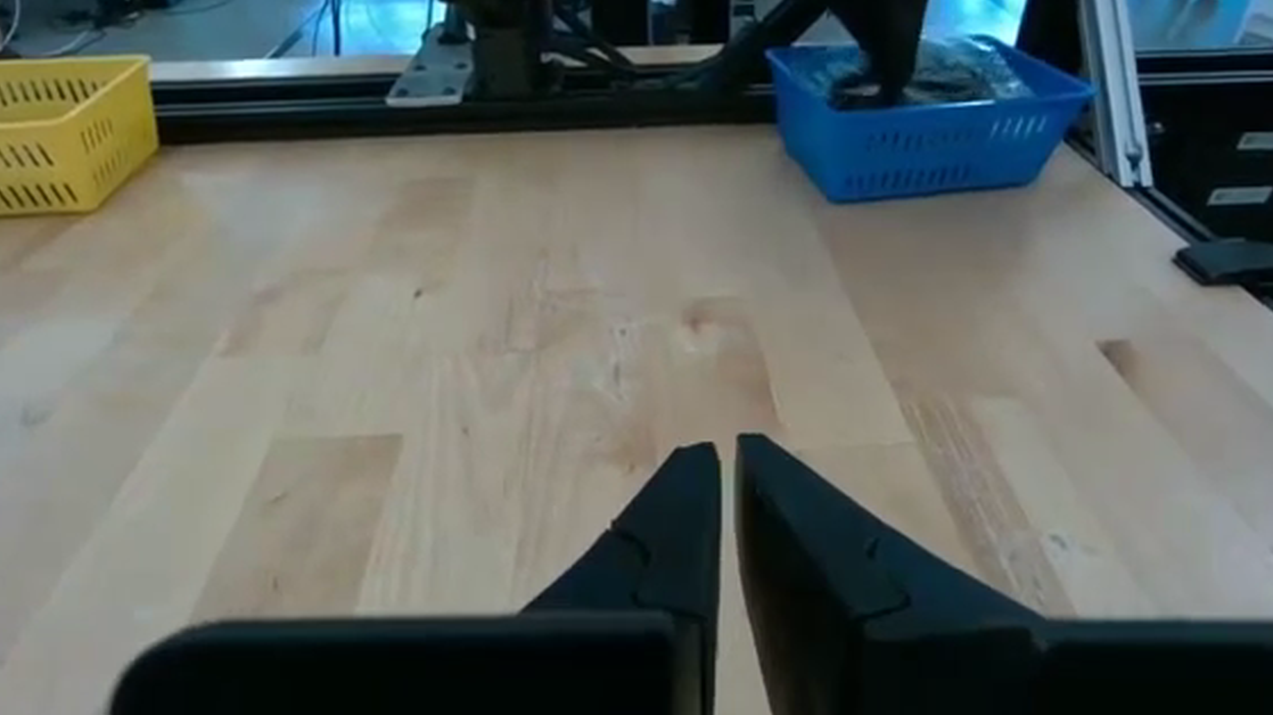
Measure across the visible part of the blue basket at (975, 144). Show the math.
Actual size: about 16.3 cm
Edges: (778, 126), (1081, 111)
Size in the image = sqrt((1081 - 778)^2 + (126 - 111)^2) = 303 px
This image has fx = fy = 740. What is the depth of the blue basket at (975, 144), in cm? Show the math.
Distance from the camera = focal length * actual size / size in the image = 740 * 16.3 / 303 = 39.8 cm
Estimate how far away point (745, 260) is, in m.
0.36
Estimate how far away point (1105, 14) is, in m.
0.45
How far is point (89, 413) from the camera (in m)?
0.28
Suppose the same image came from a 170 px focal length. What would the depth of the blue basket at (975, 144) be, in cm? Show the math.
Distance from the camera = focal length * actual size / size in the image = 170 * 16.3 / 303 = 9.1 cm
